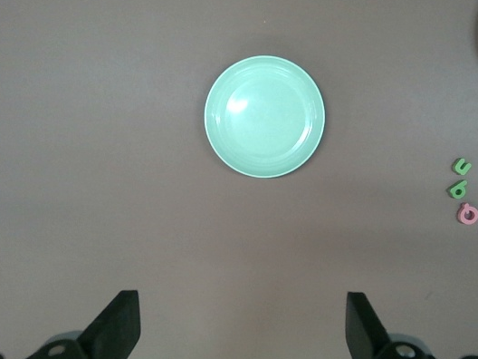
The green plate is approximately 19.9 centimetres in width.
